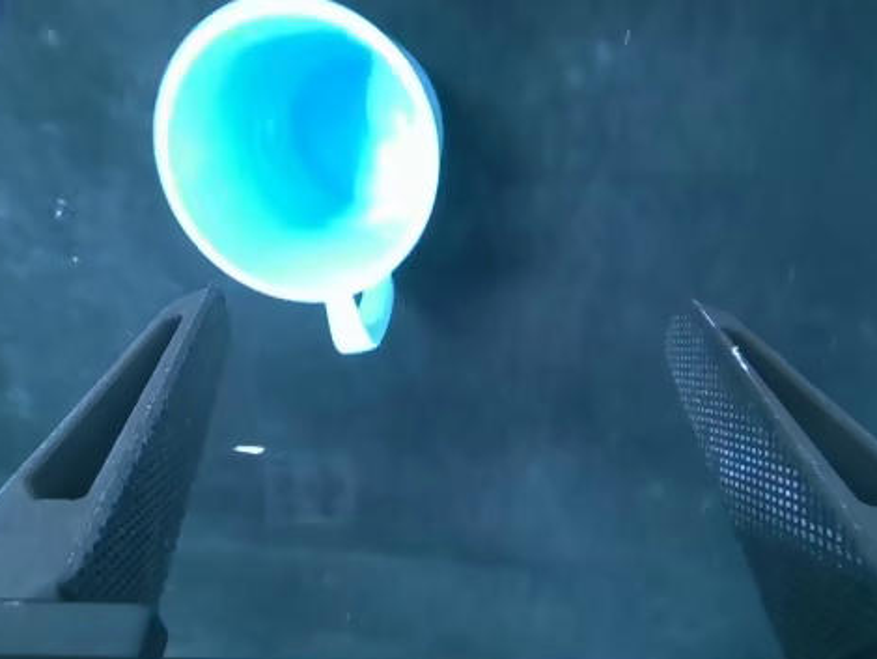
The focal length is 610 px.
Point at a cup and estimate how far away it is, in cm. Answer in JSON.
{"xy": [301, 131], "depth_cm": 24.7}
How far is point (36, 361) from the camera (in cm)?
31.0
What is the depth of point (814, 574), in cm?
7.9
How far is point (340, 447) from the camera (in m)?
0.314
